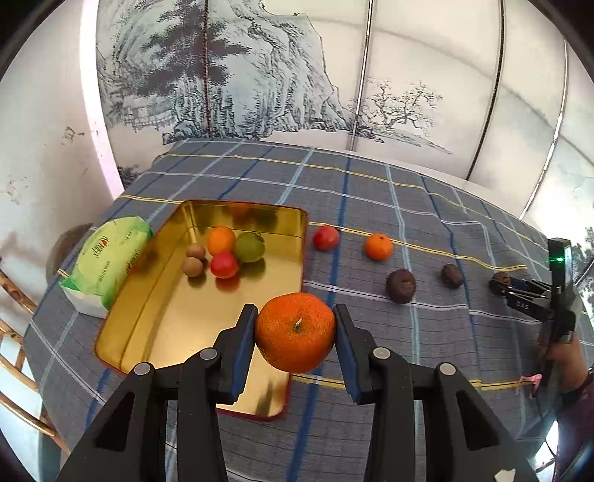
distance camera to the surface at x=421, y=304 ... 25.0 centimeters
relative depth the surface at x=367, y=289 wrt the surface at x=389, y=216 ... -11.2 centimeters
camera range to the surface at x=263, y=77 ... 55.0 centimeters
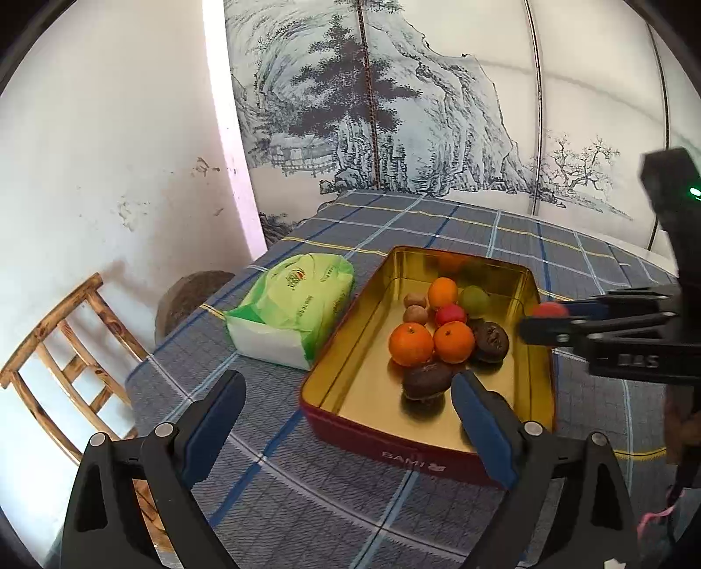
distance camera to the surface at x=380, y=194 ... 70.3 centimeters
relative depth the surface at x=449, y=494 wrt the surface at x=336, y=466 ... -2.8 centimeters
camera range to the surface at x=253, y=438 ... 18.9 centimeters
